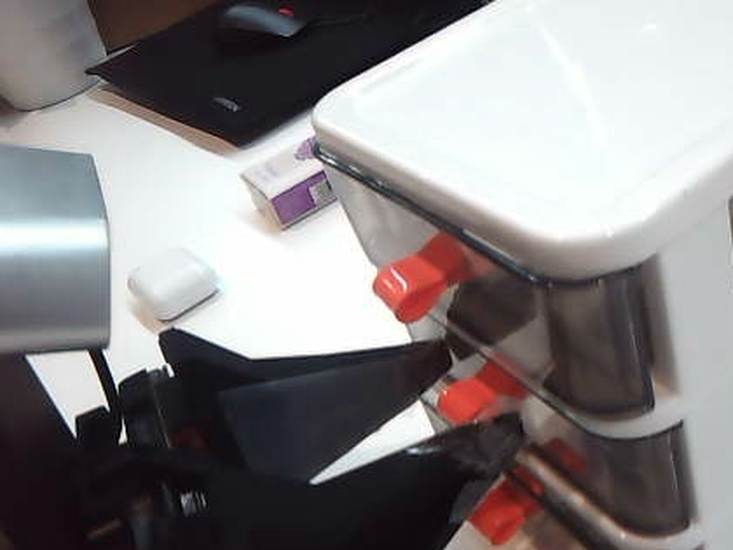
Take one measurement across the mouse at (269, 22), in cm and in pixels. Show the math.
Physical size ≈ 8.9 cm
Edges: (218, 25), (308, 20)
Apparent size = √((308 − 218)² + (25 − 20)²) = 90 px
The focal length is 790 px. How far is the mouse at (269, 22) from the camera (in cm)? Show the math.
Distance from the camera = focal length × physical size / apparent size = 790 × 8.9 / 90 = 78.1 cm
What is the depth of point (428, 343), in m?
0.254
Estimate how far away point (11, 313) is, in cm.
14.2
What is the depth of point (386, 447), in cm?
35.3
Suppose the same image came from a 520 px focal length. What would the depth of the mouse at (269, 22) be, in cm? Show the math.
Distance from the camera = focal length × physical size / apparent size = 520 × 8.9 / 90 = 51.4 cm
